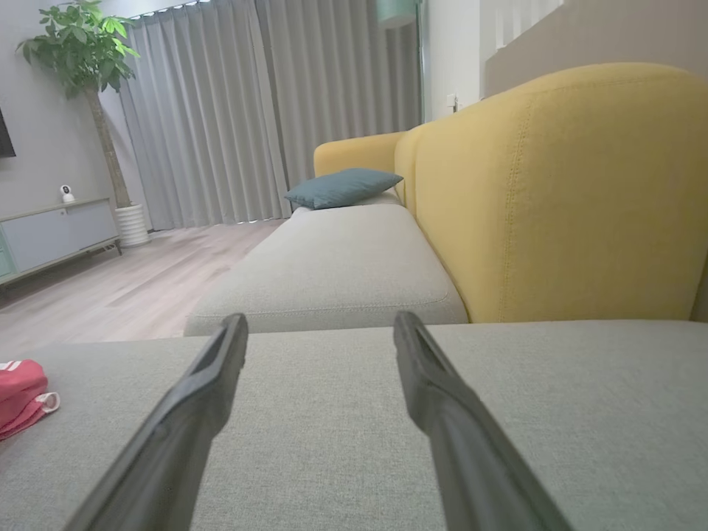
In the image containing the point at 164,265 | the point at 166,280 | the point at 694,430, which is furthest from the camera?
the point at 164,265

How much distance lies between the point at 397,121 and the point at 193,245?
7.304 feet

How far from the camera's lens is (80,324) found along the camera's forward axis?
1.56 metres

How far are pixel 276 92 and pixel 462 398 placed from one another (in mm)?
4011

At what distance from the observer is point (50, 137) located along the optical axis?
8.915 feet

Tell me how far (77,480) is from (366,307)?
1.614 ft

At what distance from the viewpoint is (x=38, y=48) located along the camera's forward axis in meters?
2.61

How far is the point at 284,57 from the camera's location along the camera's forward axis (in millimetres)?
3535

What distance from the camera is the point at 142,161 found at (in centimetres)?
382.8

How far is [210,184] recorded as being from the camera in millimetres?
3872

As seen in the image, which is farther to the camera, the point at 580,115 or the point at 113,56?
the point at 113,56

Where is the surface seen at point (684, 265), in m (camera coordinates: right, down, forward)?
(0.473, 0.000, 0.556)

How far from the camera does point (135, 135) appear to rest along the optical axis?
12.313ft

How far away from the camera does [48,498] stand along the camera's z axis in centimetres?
24.2

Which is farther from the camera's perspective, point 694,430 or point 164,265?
point 164,265

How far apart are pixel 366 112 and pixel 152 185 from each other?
7.963ft

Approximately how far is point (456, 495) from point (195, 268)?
8.050 ft

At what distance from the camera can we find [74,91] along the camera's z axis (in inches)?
114.47

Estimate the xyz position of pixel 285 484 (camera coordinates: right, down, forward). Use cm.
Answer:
(-4.9, 15.8, 24.6)

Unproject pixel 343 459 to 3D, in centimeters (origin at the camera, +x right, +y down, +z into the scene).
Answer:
(-0.8, 14.7, 26.5)

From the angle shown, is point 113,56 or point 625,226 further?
point 113,56

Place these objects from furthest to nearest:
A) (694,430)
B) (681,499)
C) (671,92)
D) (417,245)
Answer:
(417,245) → (671,92) → (694,430) → (681,499)

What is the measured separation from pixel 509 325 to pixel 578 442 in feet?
0.73
